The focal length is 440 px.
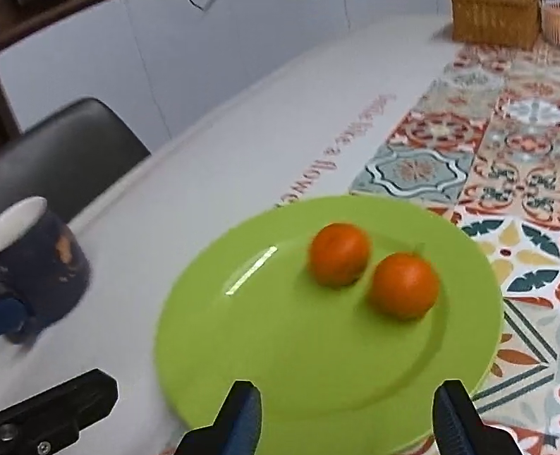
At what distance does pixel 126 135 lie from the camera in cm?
58.8

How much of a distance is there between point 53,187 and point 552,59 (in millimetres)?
806

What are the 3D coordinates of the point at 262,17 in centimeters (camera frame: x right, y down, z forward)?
(-8.2, -73.6, 140.3)

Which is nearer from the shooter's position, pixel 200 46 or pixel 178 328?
pixel 178 328

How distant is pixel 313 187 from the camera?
41.2cm

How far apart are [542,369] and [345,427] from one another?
0.121m

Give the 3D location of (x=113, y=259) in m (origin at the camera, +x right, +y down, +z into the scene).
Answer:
(-0.162, 0.027, 0.400)

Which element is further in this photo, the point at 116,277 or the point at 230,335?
the point at 116,277

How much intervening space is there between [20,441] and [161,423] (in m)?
0.159

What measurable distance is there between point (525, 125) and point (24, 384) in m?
0.568

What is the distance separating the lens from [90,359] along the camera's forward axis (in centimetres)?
30.2

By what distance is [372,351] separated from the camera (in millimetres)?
245

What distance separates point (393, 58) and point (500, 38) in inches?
8.49

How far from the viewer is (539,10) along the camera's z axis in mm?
690

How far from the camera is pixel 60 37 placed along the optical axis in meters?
0.860

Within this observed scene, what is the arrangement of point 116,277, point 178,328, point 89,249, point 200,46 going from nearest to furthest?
point 178,328 < point 116,277 < point 89,249 < point 200,46

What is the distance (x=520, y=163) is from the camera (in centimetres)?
37.5

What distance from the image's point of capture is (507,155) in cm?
39.0

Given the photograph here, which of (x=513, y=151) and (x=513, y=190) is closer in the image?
(x=513, y=190)

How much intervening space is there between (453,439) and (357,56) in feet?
2.494

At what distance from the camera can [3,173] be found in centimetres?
47.4

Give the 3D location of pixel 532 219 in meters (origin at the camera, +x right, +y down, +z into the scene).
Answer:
(0.202, -0.010, 0.310)

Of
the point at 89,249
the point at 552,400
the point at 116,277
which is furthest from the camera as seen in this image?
the point at 89,249
